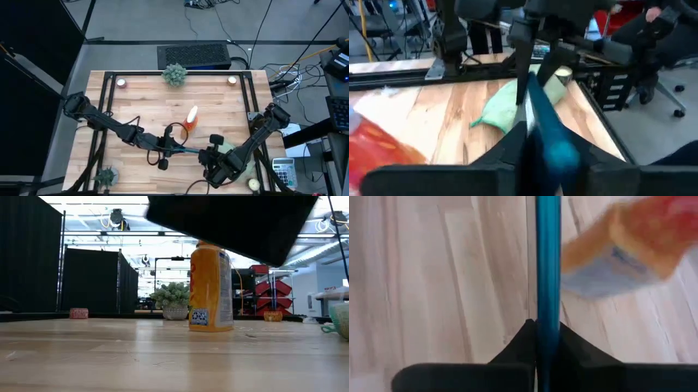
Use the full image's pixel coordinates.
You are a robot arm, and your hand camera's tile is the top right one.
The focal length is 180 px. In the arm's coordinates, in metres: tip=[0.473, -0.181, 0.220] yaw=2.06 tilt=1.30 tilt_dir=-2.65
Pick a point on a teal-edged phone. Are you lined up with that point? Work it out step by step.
Teal-edged phone: at (548, 130)
Spot straight below the gripper: (541, 130)
Offset right in the image ≈ 0.000 m
Offset up in the image ≈ -0.023 m
Image right, in the arm's axes = (cos(yaw), sin(yaw)) = (cos(2.06), sin(2.06)) = (-0.470, 0.883)
Image up, in the arm's axes = (-sin(yaw), cos(yaw)) = (-0.883, -0.470)
Move = offset right · image right + offset up · image up = 0.000 · (-0.470, 0.883) + (-0.023) · (-0.883, -0.470) = (0.020, 0.011) m
Target = tip + move = (0.473, -0.181) + (0.020, 0.011) = (0.493, -0.170) m
Length of the move = √(0.020² + 0.011²) = 0.023 m
Lined up (within 0.02 m)? 0.023 ≥ 0.02, so no
